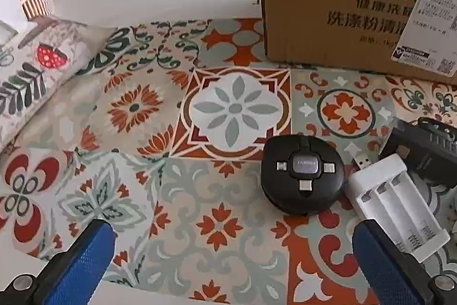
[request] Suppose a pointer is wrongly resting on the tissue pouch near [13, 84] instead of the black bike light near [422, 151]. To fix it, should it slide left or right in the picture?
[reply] right
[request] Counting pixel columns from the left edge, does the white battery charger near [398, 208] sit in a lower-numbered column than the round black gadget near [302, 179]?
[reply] no
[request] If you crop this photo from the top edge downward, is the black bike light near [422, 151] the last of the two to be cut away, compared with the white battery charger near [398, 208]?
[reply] no
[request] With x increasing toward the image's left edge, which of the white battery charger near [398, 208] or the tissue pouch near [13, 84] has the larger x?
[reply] the tissue pouch
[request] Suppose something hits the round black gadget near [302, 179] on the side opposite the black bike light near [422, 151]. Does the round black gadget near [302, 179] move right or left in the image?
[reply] right
